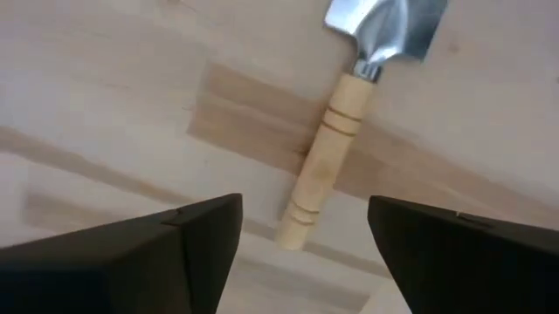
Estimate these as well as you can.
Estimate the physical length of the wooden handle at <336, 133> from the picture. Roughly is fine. 4 inches
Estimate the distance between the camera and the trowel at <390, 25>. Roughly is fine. 5 inches
